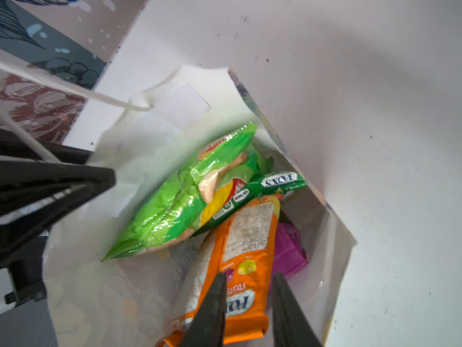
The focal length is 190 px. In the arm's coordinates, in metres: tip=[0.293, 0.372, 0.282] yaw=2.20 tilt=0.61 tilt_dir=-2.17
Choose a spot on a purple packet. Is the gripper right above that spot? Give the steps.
Purple packet: at (290, 252)
Where the gripper would land: (268, 247)
Error right in the picture ≈ 0.016 m
Error up in the picture ≈ -0.017 m
Picture right, in the arm's axes = (cos(yaw), sin(yaw)) = (cos(2.20), sin(2.20)) = (-0.589, 0.808)
Picture up, in the arm's axes = (-sin(yaw), cos(yaw)) = (-0.808, -0.589)
Move = error right * picture right + error up * picture up = 0.016 * (-0.589, 0.808) + (-0.017) * (-0.808, -0.589) = (0.004, 0.023) m
New position = tip + move = (0.293, 0.372) + (0.004, 0.023) = (0.297, 0.395) m
Length of the move = sqrt(0.004^2 + 0.023^2) = 0.023 m
Lined up (within 0.02 m)? 0.023 >= 0.02, so no
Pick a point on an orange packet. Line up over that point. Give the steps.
Orange packet: at (242, 240)
Where the gripper would land: (268, 247)
Error right in the picture ≈ -0.027 m
Error up in the picture ≈ 0.001 m
Picture right, in the arm's axes = (cos(yaw), sin(yaw)) = (cos(2.20), sin(2.20)) = (-0.589, 0.808)
Picture up, in the arm's axes = (-sin(yaw), cos(yaw)) = (-0.808, -0.589)
Move = error right * picture right + error up * picture up = -0.027 * (-0.589, 0.808) + 0.001 * (-0.808, -0.589) = (0.015, -0.022) m
New position = tip + move = (0.293, 0.372) + (0.015, -0.022) = (0.308, 0.350) m
Length of the move = sqrt(0.015^2 + (-0.022)^2) = 0.027 m
Already lined up (within 0.02 m)? 0.027 >= 0.02, so no
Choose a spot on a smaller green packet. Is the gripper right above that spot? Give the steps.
Smaller green packet: at (272, 183)
Where the gripper would land: (268, 247)
Error right in the picture ≈ -0.003 m
Error up in the picture ≈ 0.052 m
Picture right, in the arm's axes = (cos(yaw), sin(yaw)) = (cos(2.20), sin(2.20)) = (-0.589, 0.808)
Picture up, in the arm's axes = (-sin(yaw), cos(yaw)) = (-0.808, -0.589)
Move = error right * picture right + error up * picture up = -0.003 * (-0.589, 0.808) + 0.052 * (-0.808, -0.589) = (-0.040, -0.033) m
New position = tip + move = (0.293, 0.372) + (-0.040, -0.033) = (0.253, 0.339) m
Length of the move = sqrt((-0.040)^2 + (-0.033)^2) = 0.052 m
Lined up (within 0.02 m)? 0.052 >= 0.02, so no
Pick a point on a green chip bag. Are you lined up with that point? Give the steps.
Green chip bag: at (179, 207)
Where the gripper would land: (268, 247)
Error right in the picture ≈ -0.080 m
Error up in the picture ≈ 0.029 m
Picture right, in the arm's axes = (cos(yaw), sin(yaw)) = (cos(2.20), sin(2.20)) = (-0.589, 0.808)
Picture up, in the arm's axes = (-sin(yaw), cos(yaw)) = (-0.808, -0.589)
Move = error right * picture right + error up * picture up = -0.080 * (-0.589, 0.808) + 0.029 * (-0.808, -0.589) = (0.024, -0.082) m
New position = tip + move = (0.293, 0.372) + (0.024, -0.082) = (0.317, 0.290) m
Length of the move = sqrt(0.024^2 + (-0.082)^2) = 0.085 m
Lined up (within 0.02 m)? 0.085 >= 0.02, so no
